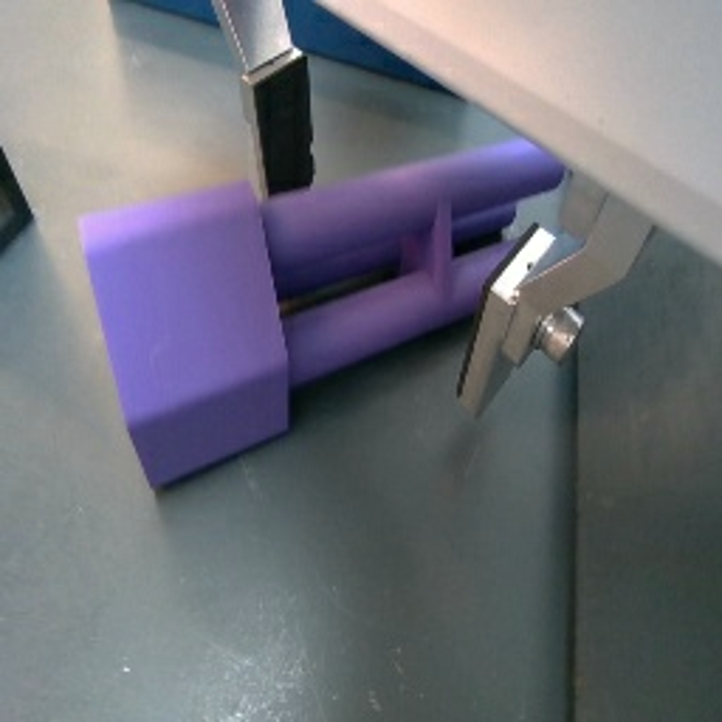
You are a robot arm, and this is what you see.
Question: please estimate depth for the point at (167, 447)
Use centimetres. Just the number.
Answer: 11.0

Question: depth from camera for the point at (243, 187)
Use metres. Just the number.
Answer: 0.109

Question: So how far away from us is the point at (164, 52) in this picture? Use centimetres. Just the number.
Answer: 24.2

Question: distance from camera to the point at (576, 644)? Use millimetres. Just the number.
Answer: 104

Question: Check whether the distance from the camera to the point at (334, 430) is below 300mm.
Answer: Yes.

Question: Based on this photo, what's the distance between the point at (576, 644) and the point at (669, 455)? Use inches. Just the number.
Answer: 1.7

